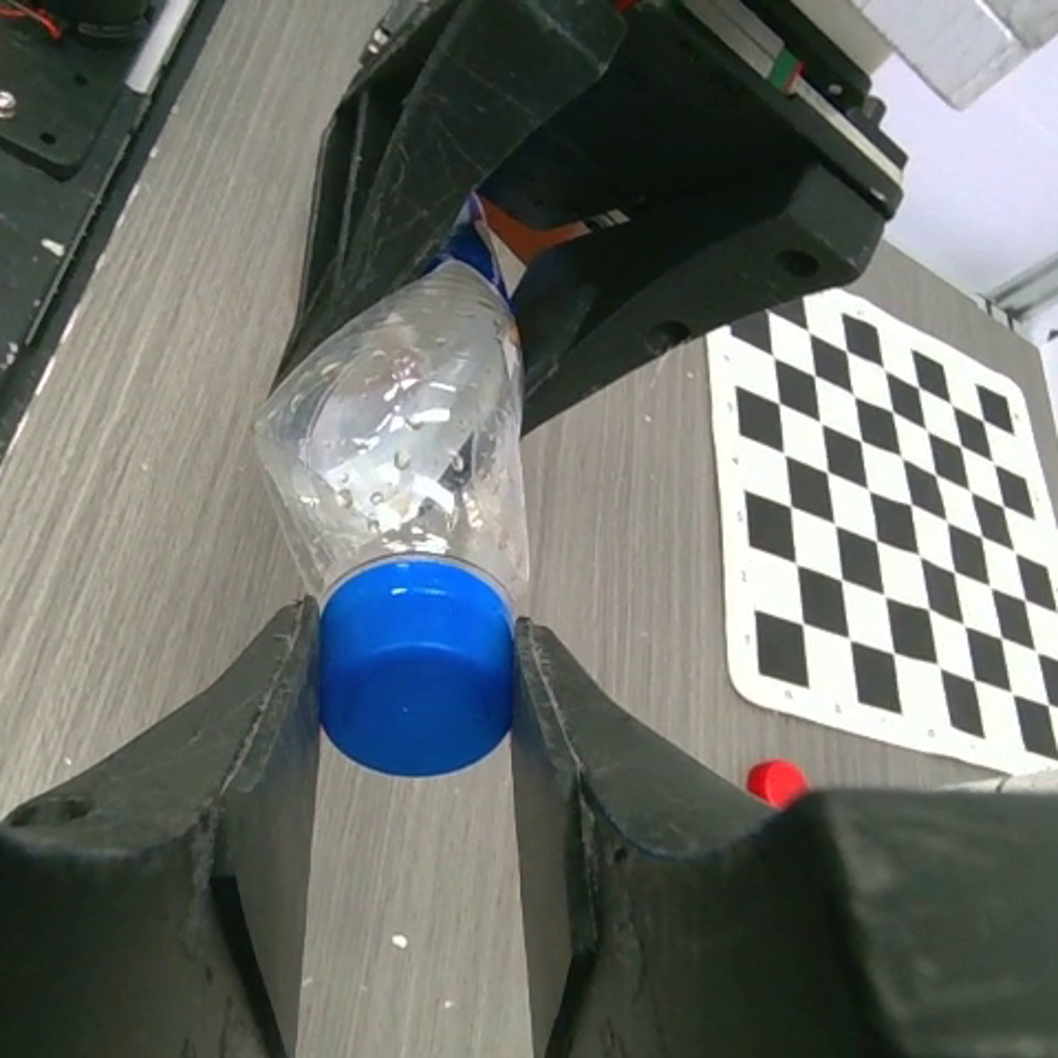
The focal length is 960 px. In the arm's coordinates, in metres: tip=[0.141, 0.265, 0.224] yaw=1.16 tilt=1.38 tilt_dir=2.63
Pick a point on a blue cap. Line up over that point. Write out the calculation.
Blue cap: pixel (415, 616)
Going straight down, the gripper lands at: (417, 639)
Gap right in the image ≈ -0.007 m
Gap up in the image ≈ -0.002 m
Image right, in the arm's axes = (cos(yaw), sin(yaw)) = (cos(1.16), sin(1.16)) = (0.399, 0.917)
Image up, in the arm's axes = (-sin(yaw), cos(yaw)) = (-0.917, 0.399)
Move = gap right × image right + gap up × image up = -0.007 × (0.399, 0.917) + (-0.002) × (-0.917, 0.399) = (-0.001, -0.007) m
Target = tip + move = (0.141, 0.265) + (-0.001, -0.007) = (0.140, 0.258) m
Length of the move = √((-0.001)² + (-0.007)²) = 0.007 m
Lined up before the move (within 0.02 m)? 0.007 < 0.02, so yes
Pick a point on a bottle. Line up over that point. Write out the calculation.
Bottle: pixel (389, 424)
Going straight down, the gripper lands at: (417, 639)
Gap right in the image ≈ -0.005 m
Gap up in the image ≈ 0.040 m
Image right, in the arm's axes = (cos(yaw), sin(yaw)) = (cos(1.16), sin(1.16)) = (0.399, 0.917)
Image up, in the arm's axes = (-sin(yaw), cos(yaw)) = (-0.917, 0.399)
Move = gap right × image right + gap up × image up = -0.005 × (0.399, 0.917) + 0.040 × (-0.917, 0.399) = (-0.039, 0.011) m
Target = tip + move = (0.141, 0.265) + (-0.039, 0.011) = (0.102, 0.276) m
Length of the move = √((-0.039)² + 0.011²) = 0.041 m
Lined up before the move (within 0.02 m)? 0.041 ≥ 0.02, so no
